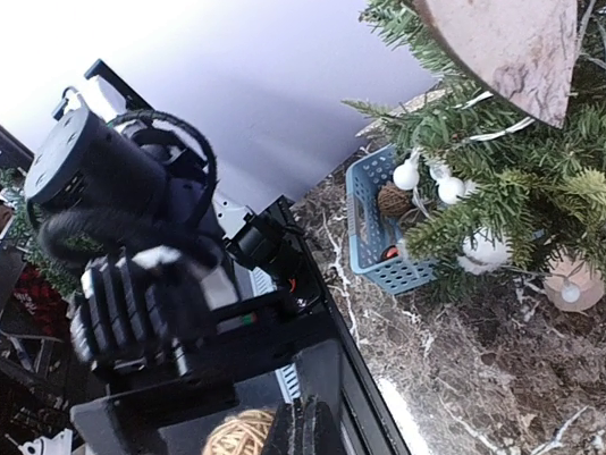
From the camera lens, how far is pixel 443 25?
0.07 metres

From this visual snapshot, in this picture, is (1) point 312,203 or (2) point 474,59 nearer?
(2) point 474,59

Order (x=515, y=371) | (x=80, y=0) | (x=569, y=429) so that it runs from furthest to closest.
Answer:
(x=80, y=0)
(x=515, y=371)
(x=569, y=429)

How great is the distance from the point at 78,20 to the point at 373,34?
0.55 metres

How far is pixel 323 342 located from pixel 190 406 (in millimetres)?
81

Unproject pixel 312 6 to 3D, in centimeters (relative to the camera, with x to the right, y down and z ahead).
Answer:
(1.8, -40.4, 63.3)

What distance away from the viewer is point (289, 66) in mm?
685

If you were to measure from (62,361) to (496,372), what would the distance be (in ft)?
12.38

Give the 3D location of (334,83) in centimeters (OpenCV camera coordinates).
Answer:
(6.1, -28.2, 72.6)

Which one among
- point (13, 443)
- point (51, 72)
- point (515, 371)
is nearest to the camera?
point (515, 371)

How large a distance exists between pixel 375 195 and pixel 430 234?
452 mm

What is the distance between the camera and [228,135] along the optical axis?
724mm

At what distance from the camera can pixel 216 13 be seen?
1.950ft

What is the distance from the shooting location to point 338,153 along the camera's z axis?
81.2 cm

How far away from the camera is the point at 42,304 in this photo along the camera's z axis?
4.205ft

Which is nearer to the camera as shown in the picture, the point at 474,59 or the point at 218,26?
the point at 474,59

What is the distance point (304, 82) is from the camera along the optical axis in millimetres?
709

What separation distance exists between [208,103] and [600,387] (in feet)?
2.38

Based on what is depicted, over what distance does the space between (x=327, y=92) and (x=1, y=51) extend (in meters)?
0.63

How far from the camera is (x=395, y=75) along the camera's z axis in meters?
0.75

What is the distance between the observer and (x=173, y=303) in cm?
9.9

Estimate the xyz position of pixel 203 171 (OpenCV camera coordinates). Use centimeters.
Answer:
(-6.9, -3.8, 26.3)

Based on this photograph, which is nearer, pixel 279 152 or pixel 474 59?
pixel 474 59
